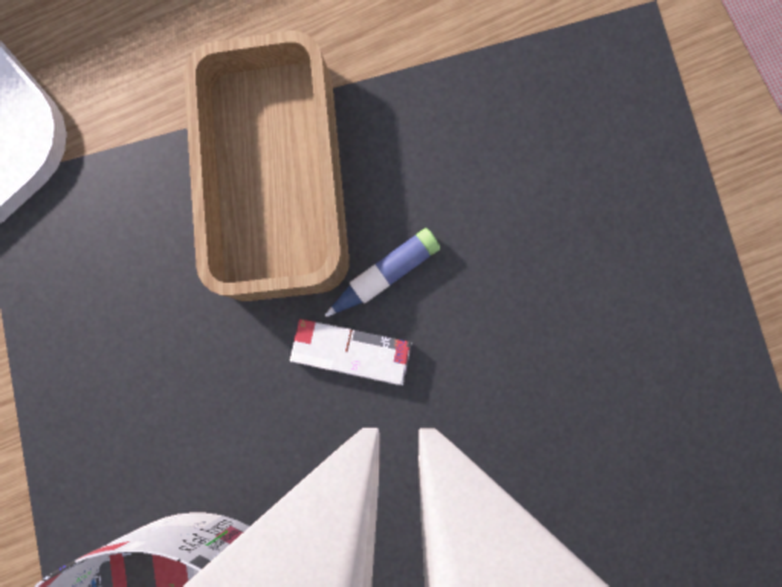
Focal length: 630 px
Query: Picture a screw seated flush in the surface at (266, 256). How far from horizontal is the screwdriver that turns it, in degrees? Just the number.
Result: 90
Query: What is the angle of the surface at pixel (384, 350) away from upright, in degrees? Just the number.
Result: 90
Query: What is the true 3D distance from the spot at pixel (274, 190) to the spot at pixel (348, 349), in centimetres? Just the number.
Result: 12
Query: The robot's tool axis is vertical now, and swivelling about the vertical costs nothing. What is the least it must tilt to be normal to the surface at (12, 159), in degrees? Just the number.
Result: 0
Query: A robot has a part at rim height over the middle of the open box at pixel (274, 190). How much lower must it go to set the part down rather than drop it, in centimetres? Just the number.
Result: 3
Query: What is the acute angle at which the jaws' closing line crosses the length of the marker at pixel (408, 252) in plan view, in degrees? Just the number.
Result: 36
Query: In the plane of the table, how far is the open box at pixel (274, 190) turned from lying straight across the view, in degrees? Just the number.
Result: 84
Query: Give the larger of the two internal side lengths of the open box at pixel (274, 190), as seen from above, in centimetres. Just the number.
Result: 15
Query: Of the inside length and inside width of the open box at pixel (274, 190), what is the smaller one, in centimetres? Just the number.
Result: 8
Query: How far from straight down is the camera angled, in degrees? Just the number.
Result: 8
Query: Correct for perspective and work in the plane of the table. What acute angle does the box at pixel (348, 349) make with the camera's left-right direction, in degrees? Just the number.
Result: 12
